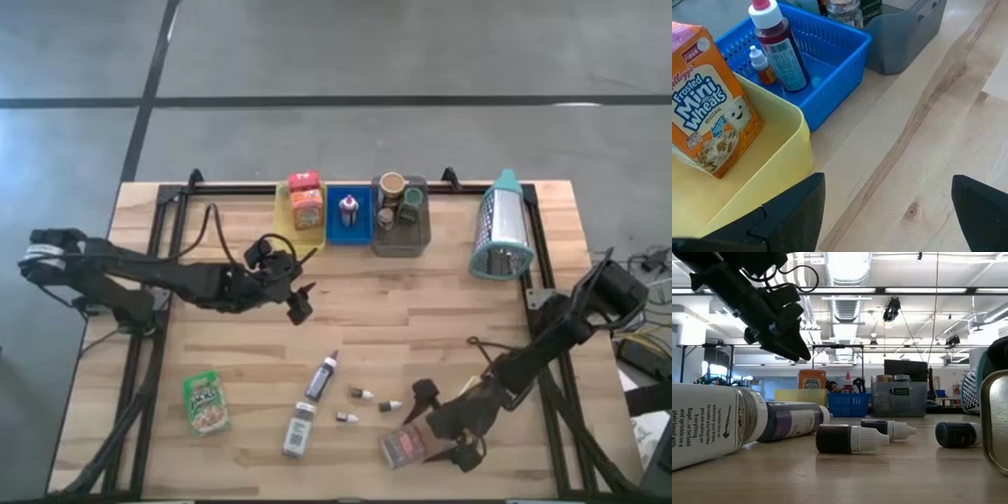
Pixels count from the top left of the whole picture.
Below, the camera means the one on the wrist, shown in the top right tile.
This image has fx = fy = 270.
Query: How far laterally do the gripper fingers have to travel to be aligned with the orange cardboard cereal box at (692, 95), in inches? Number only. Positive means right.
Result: -5.5
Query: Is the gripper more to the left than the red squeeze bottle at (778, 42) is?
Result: No.
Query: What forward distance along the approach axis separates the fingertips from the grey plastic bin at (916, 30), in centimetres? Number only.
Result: 20.8
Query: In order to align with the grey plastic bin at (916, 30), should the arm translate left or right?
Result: right
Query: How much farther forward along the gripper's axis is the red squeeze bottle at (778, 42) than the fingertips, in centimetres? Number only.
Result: 17.3
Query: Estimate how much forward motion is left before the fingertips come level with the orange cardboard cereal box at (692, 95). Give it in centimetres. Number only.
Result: 9.9
